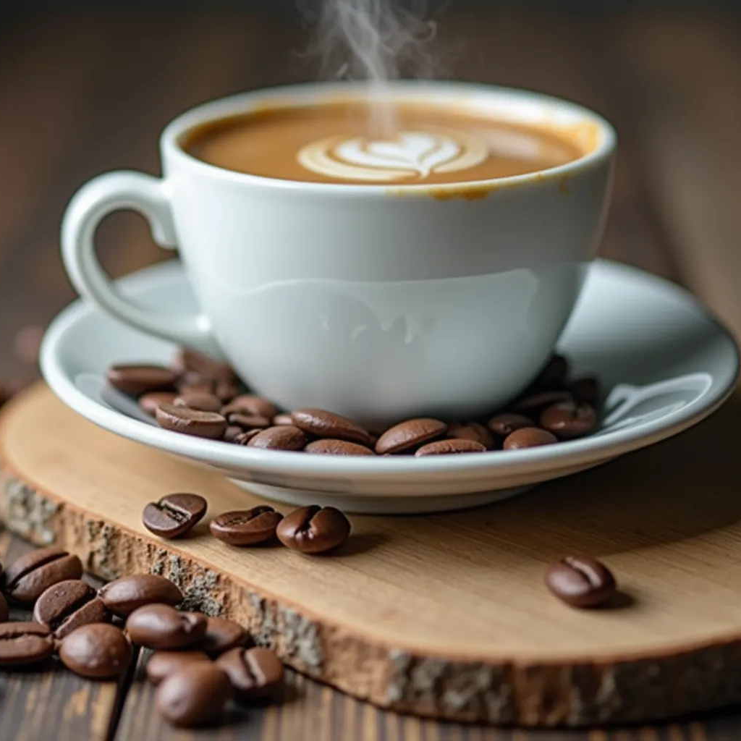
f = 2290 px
Which is of larger size, the white coffee cup or the white saucer? Format: JSON
Answer:
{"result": "white saucer"}
What's the z-distance of the roasted coffee bean @ 12,644 from the camera, in millimetres? Format: JSON
Answer:
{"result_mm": 434}
How far from the camera would you say the white saucer is, in millimetres? Format: JSON
Answer:
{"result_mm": 525}
